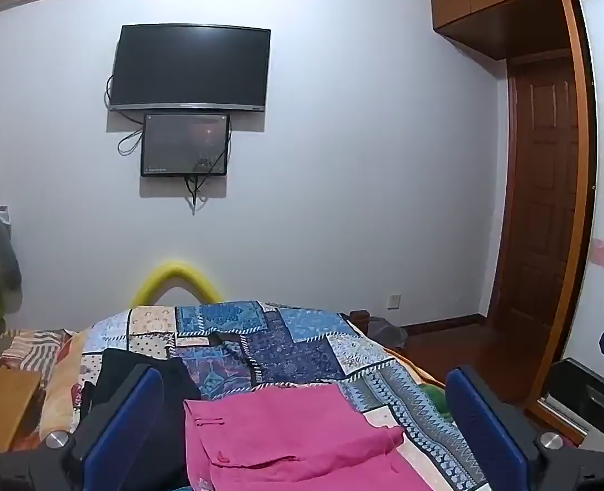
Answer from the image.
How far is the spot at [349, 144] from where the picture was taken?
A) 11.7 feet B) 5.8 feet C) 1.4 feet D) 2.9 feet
B
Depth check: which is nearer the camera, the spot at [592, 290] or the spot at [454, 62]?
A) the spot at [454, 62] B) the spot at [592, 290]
B
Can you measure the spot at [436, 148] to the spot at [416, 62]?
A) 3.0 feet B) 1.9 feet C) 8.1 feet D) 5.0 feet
B
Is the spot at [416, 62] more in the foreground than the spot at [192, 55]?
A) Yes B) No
B
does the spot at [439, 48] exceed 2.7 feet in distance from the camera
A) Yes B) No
A
